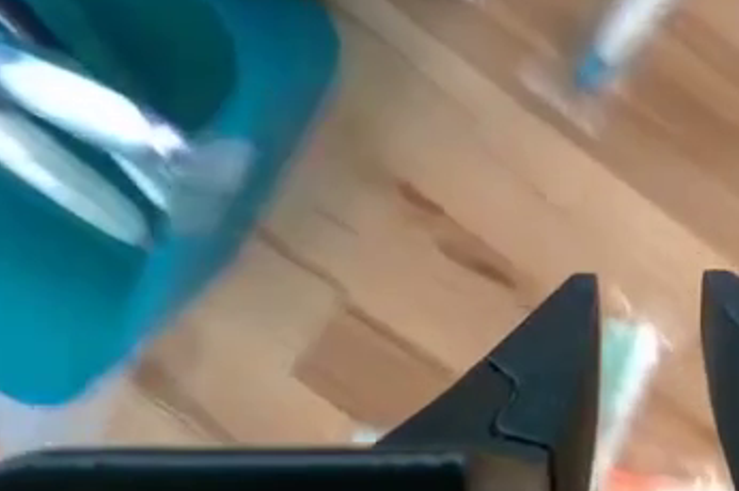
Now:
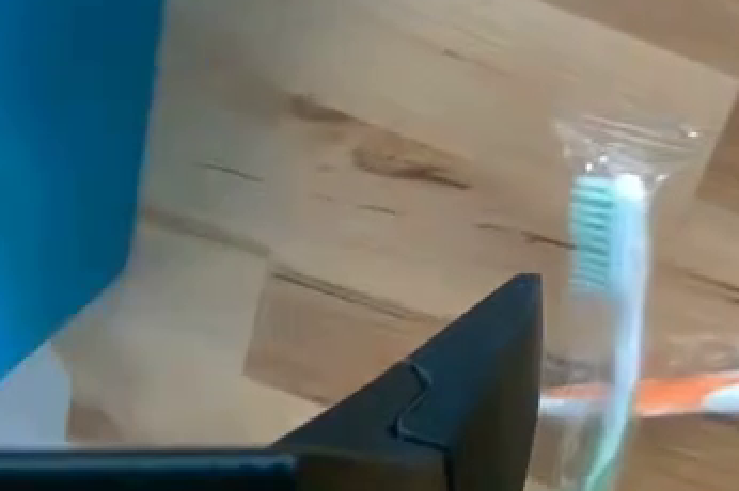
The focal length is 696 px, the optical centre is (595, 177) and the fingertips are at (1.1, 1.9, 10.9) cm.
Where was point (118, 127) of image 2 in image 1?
[270, 172]
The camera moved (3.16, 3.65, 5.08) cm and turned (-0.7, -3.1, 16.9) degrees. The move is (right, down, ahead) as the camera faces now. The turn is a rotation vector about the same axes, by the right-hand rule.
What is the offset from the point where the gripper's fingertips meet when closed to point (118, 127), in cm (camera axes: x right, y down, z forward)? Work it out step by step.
In image 1: (270, 172)
Lens distortion: small
Corrected for the turn = (270, 172) rotated by (0.7, 3.1, -16.9) degrees = (325, 251)
Parallax in x = 325 - 118 = 207 px
Pixels from centre = 325 - 595 = -270 px
Depth = (focal length × move right - pixels from centre × move ahead) / parallax = (696 × 3.16 - (-270) × 5.08) / 207 = (2199.36 - (-1371.6)) / 207 = 3570.96 / 207 = 17.3 cm
Right of the camera = (x - centre x) × depth / focal length = (118 - 595) × 17.3 / 696 = -11.9 cm
Down from the camera = (y - centre y) × depth / focal length = (127 - 177) × 17.3 / 696 = -1.2 cm
From the fingertips = (right, down, depth) - fingertips = (-11.9, -1.2, 17.3) - (1.1, 1.9, 10.9) = (-13.0, -3.1, 6.4) cm
Would closing now pinch that exact spot? no
